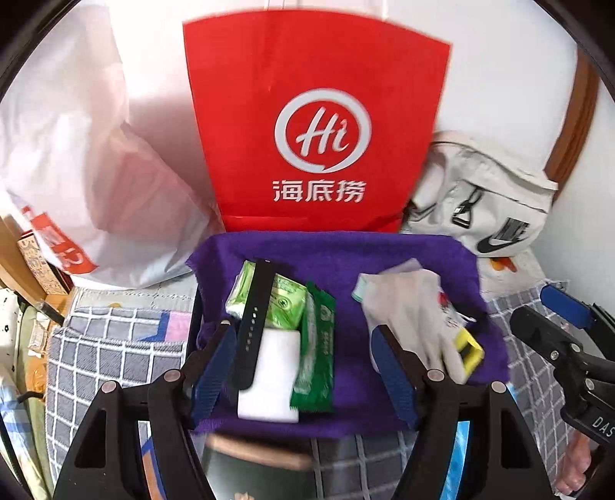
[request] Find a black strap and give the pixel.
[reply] (254, 327)
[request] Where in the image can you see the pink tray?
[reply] No pink tray in view, so I can't say.
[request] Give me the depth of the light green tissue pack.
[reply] 23.1 cm
